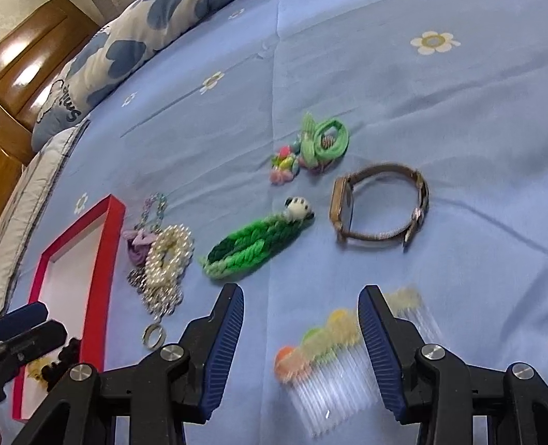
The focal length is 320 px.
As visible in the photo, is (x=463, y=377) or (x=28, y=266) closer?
(x=463, y=377)

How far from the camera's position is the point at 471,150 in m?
0.181

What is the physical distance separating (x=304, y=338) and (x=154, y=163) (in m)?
0.340

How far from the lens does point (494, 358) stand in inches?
4.46

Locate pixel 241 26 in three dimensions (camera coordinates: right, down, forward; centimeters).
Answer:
(-7.1, -39.5, 55.6)

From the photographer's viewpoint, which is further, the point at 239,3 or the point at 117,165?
the point at 239,3

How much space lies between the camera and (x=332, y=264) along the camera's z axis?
19.6cm

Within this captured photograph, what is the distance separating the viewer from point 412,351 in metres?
0.077

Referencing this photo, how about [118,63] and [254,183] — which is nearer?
[254,183]

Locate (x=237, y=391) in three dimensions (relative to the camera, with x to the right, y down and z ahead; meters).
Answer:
(-0.024, 0.104, 0.177)

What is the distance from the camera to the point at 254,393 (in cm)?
17.0

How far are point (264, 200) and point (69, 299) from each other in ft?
1.029

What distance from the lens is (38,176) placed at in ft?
2.297

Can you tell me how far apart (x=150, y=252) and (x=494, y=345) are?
28.4 cm

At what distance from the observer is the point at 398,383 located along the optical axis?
7.0cm

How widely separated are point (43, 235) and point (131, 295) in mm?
466

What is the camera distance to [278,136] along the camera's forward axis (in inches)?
11.75

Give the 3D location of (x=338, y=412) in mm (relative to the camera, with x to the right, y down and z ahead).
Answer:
(31, 97, 140)

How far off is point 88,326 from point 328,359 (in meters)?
0.235

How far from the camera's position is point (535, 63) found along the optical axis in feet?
0.584

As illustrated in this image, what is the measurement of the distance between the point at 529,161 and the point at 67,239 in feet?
1.870

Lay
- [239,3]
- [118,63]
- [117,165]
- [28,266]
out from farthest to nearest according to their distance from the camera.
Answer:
[118,63], [239,3], [28,266], [117,165]

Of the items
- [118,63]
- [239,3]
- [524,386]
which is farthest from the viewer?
[118,63]
